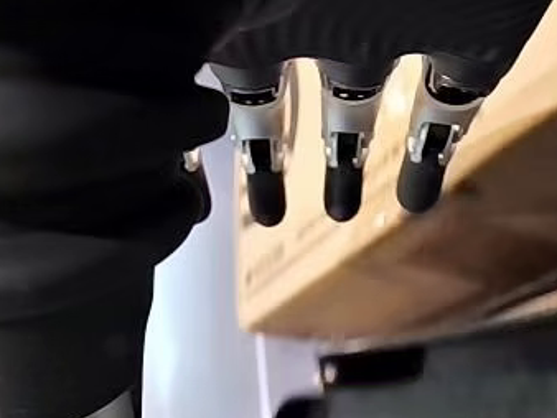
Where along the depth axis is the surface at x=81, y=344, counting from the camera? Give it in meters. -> 0.061m
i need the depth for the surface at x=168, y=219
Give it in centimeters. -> 6.4cm
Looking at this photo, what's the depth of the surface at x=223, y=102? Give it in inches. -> 2.7in
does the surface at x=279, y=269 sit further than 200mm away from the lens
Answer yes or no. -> yes
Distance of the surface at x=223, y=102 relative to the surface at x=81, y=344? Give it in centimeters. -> 3.4cm
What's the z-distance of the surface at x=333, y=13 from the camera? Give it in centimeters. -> 8.1cm
